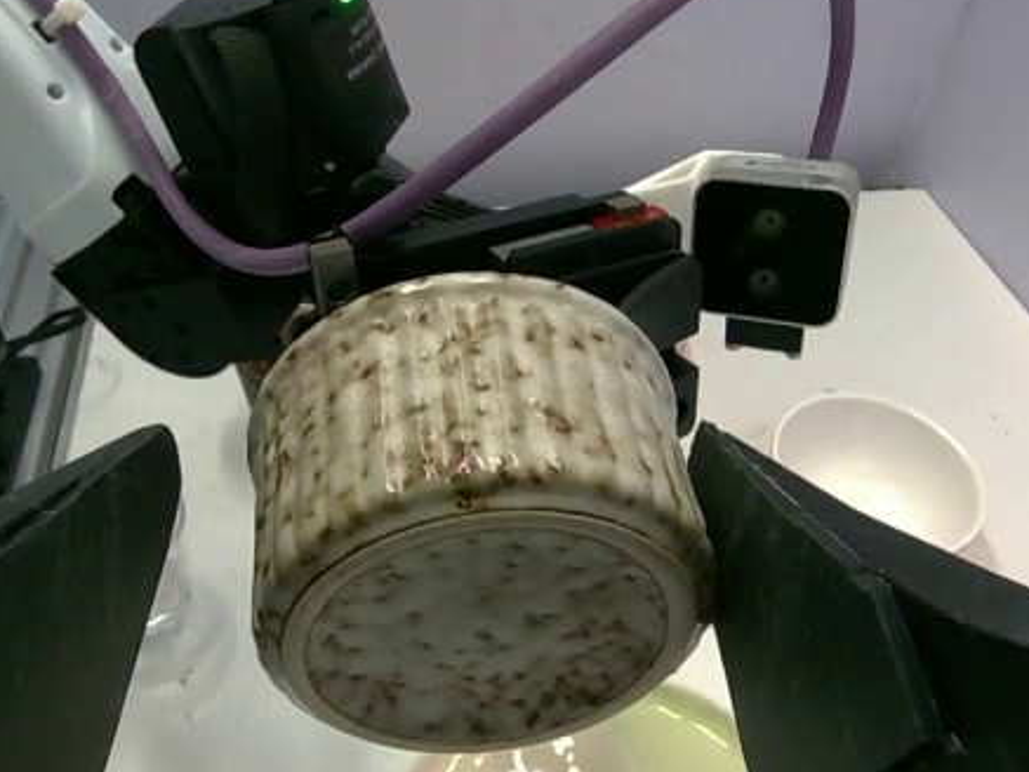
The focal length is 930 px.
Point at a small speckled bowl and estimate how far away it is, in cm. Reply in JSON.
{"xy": [486, 566], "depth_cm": 12.0}
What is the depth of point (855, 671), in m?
0.085
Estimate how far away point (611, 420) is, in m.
0.122
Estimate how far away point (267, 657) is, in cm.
12.6
